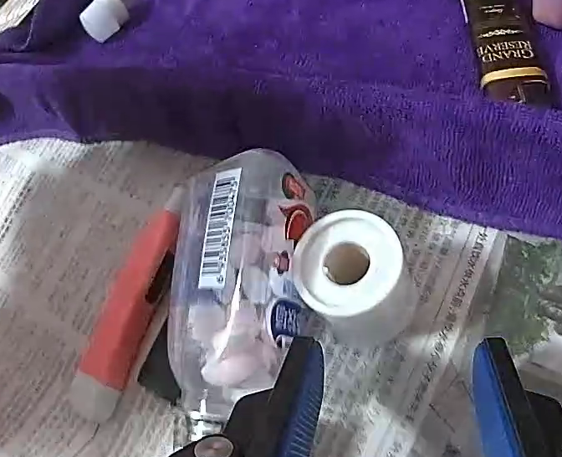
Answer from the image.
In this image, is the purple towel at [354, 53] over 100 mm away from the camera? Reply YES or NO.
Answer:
YES
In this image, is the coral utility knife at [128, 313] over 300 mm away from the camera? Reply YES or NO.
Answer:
NO
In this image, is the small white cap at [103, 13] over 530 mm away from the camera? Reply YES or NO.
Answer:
NO
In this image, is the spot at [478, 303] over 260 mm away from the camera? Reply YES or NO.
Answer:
NO
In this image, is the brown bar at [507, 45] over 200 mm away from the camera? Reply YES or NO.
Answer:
NO
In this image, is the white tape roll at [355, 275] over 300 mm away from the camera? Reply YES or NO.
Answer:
NO
